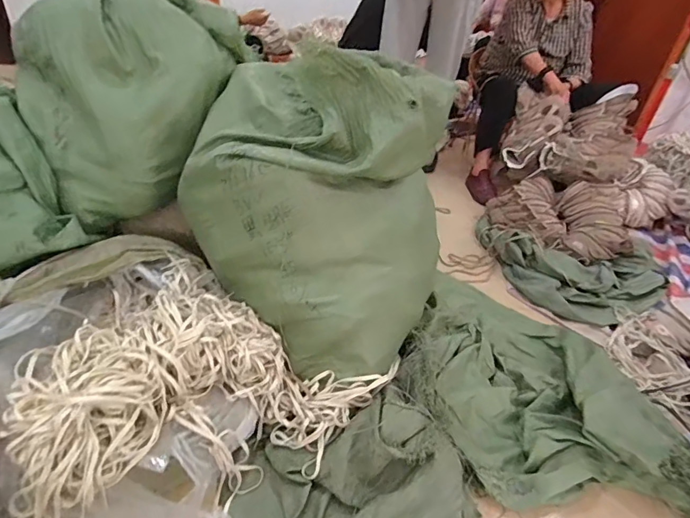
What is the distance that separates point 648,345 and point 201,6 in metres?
1.429

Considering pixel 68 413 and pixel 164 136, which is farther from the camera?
pixel 164 136

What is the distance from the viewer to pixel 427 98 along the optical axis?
844 millimetres

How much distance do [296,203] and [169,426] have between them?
45.0cm

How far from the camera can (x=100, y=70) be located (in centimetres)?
90.4

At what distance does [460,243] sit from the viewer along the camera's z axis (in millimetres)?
1627

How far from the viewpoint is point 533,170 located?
182.1 centimetres

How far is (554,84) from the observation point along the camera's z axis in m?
1.831

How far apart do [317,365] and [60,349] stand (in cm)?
46.2

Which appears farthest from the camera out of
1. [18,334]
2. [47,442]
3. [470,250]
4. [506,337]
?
[470,250]

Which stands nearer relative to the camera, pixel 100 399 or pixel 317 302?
pixel 100 399

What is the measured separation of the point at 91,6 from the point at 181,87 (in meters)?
0.234

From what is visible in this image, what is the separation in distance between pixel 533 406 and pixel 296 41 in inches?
95.90

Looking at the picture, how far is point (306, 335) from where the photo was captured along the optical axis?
2.818ft

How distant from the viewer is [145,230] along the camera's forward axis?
108.4 cm

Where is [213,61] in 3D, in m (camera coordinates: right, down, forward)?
(-0.317, -0.473, 1.004)

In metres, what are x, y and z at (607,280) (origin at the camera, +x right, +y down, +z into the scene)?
(0.838, 0.068, 1.394)

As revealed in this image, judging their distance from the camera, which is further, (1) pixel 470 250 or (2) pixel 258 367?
(1) pixel 470 250

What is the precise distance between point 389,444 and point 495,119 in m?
1.775

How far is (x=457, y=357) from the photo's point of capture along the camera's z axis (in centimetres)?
104.0

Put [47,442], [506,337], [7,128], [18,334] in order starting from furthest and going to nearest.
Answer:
1. [506,337]
2. [7,128]
3. [18,334]
4. [47,442]

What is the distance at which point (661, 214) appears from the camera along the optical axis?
69.79 inches

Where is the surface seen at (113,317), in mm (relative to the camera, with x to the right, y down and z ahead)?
(-525, 132, 933)
